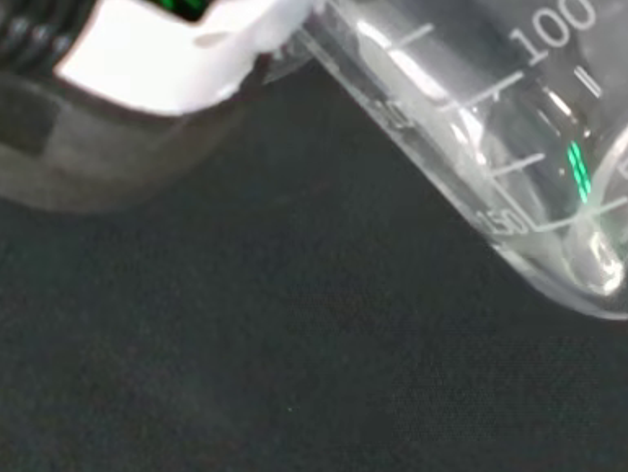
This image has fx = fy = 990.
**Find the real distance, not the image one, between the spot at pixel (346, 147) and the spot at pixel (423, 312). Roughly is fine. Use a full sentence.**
The distance separating the spot at pixel (346, 147) and the spot at pixel (423, 312) is roughly 2 inches.

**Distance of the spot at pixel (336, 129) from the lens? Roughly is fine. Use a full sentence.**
Relative to the camera, the spot at pixel (336, 129) sits at a depth of 10 inches.

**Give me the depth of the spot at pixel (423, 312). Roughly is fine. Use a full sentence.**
In this image, the depth of the spot at pixel (423, 312) is roughly 9 inches.

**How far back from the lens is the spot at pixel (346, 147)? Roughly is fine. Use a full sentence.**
In this image, the depth of the spot at pixel (346, 147) is roughly 10 inches.

